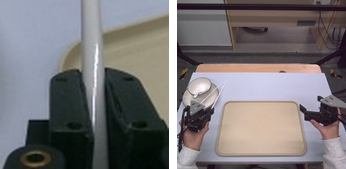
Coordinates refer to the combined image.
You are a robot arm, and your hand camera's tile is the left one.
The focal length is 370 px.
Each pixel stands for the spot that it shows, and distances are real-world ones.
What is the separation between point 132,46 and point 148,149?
0.188 metres

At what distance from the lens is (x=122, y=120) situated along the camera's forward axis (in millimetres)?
83

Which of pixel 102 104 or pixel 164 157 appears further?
pixel 102 104

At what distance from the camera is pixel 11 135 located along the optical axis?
217 mm

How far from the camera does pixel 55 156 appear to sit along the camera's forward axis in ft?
0.235

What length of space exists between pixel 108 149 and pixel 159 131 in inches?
0.67

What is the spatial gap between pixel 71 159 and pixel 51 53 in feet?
0.602

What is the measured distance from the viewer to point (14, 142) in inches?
8.42

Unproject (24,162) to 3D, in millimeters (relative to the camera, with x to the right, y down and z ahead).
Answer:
(-12, 15, 69)

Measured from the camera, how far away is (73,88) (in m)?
0.096

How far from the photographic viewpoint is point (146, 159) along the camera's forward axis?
0.078m

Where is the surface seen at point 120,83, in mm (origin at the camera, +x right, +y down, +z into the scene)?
(9, 0, 97)

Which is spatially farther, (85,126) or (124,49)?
(124,49)

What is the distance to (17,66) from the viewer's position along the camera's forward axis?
9.77 inches

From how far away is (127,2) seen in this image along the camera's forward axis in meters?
0.292

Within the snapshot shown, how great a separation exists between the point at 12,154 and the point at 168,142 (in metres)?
0.033

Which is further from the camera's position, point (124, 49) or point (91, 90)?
point (124, 49)
